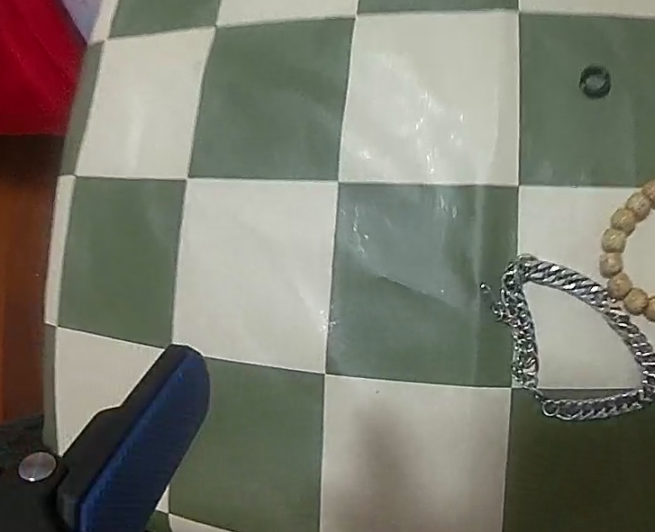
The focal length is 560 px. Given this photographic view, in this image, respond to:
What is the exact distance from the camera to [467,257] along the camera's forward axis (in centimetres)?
21.3

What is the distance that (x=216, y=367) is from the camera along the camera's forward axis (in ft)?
0.797

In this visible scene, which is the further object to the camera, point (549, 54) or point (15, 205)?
point (15, 205)

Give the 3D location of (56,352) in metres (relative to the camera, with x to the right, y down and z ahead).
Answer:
(-0.149, 0.050, 0.273)

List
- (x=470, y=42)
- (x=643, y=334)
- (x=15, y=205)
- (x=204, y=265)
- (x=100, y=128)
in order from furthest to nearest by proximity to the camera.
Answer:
(x=15, y=205), (x=100, y=128), (x=204, y=265), (x=470, y=42), (x=643, y=334)

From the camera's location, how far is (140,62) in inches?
10.80

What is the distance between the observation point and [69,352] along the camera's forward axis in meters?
0.270

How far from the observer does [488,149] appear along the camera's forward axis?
0.701 feet

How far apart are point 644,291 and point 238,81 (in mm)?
204

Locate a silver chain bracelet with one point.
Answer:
(574, 342)

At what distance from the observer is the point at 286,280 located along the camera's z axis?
0.236m

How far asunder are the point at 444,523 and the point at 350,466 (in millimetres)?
45

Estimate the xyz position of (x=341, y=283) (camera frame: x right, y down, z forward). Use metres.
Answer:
(0.006, 0.007, 0.228)

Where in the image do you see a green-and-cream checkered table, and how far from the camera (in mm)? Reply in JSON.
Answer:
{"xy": [268, 81], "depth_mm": 248}

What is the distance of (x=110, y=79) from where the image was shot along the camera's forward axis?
0.917ft

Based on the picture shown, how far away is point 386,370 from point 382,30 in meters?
0.149

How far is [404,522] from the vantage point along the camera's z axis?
211mm

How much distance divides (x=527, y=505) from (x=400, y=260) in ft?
0.372
